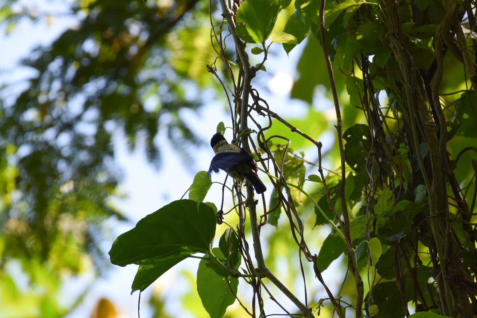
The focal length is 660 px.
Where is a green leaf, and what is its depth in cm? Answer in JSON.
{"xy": [166, 234], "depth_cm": 95.4}
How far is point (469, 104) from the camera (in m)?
1.182
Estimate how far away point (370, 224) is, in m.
1.057
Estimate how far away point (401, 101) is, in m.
1.126
